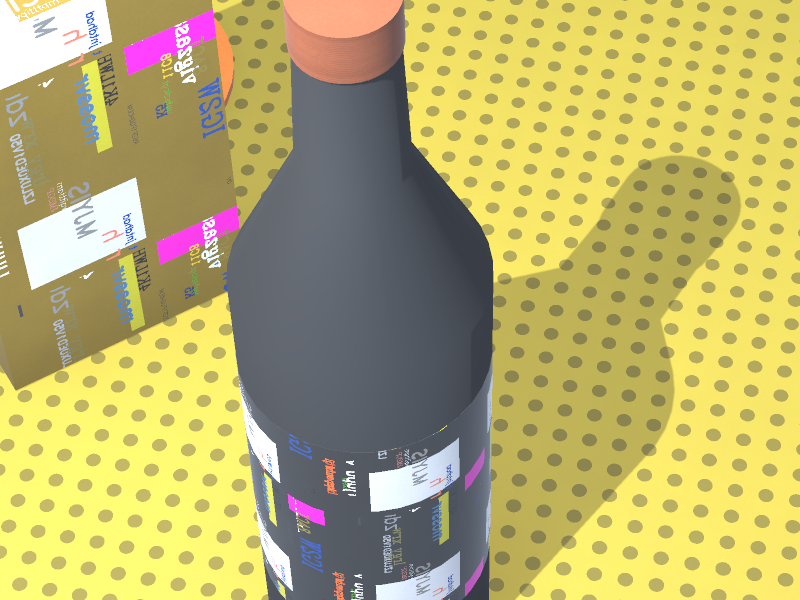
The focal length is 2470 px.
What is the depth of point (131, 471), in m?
0.882
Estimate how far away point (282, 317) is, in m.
0.676
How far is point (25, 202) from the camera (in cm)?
82.9
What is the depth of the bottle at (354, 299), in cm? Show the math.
Real size ≈ 7.4 cm
Edges: (229, 299), (492, 299)
Apparent size = 492 − 229 = 263 px
Distance = focal length × real size ÷ apparent size = 2470 × 7.4 ÷ 263 = 69.5 cm
